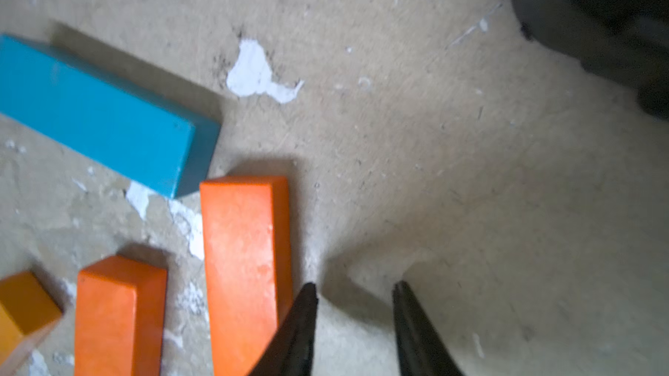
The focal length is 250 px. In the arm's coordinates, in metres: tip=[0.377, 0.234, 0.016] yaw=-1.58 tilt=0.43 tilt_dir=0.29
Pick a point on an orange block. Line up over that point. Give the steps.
Orange block: at (119, 285)
Where the gripper would land: (357, 287)
Gap right in the image ≈ -0.094 m
Gap up in the image ≈ 0.000 m
Image right, in the arm's axes = (cos(yaw), sin(yaw)) = (cos(-1.58), sin(-1.58)) = (-0.009, -1.000)
Image up, in the arm's axes = (-sin(yaw), cos(yaw)) = (1.000, -0.009)
Move = gap right × image right + gap up × image up = -0.094 × (-0.009, -1.000) + 0.000 × (1.000, -0.009) = (0.001, 0.094) m
New position = tip + move = (0.377, 0.234) + (0.001, 0.094) = (0.378, 0.328) m
Distance to move = √(0.001² + 0.094²) = 0.094 m
Already lined up (within 0.02 m)? 0.094 ≥ 0.02, so no
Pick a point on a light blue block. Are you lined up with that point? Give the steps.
Light blue block: at (95, 112)
Where the gripper would land: (357, 287)
Gap right in the image ≈ -0.098 m
Gap up in the image ≈ 0.064 m
Image right, in the arm's axes = (cos(yaw), sin(yaw)) = (cos(-1.58), sin(-1.58)) = (-0.009, -1.000)
Image up, in the arm's axes = (-sin(yaw), cos(yaw)) = (1.000, -0.009)
Move = gap right × image right + gap up × image up = -0.098 × (-0.009, -1.000) + 0.064 × (1.000, -0.009) = (0.065, 0.097) m
New position = tip + move = (0.377, 0.234) + (0.065, 0.097) = (0.442, 0.331) m
Distance to move = √(0.065² + 0.097²) = 0.117 m
Lined up (within 0.02 m)? 0.117 ≥ 0.02, so no
